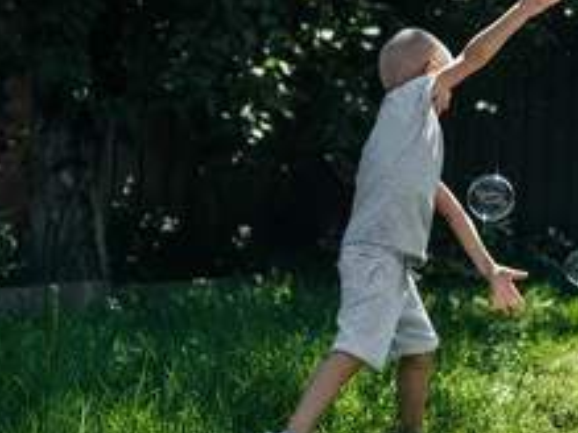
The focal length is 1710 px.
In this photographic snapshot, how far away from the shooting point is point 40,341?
226 inches

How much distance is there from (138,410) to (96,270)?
13.6 feet

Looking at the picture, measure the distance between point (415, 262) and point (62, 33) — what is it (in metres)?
3.12

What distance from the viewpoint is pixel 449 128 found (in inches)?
436

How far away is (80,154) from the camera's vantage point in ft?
29.1

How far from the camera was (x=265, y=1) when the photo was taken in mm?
7482

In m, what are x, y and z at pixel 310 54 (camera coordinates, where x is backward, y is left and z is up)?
(-8.85, -0.11, 0.84)

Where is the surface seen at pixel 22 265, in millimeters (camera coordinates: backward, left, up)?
(-8020, 1215, -218)

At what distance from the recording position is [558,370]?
640cm

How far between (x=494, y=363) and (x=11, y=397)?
2.06 metres

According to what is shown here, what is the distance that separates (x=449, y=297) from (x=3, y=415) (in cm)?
376

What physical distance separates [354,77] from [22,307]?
2.67 m

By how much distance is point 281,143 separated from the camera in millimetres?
11152

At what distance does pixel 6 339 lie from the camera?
5822 millimetres

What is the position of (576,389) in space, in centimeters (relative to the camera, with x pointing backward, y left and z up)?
(-592, -100, -60)

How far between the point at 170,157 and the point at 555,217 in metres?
2.57

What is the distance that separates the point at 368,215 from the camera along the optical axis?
15.8 ft

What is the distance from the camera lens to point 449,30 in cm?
1043
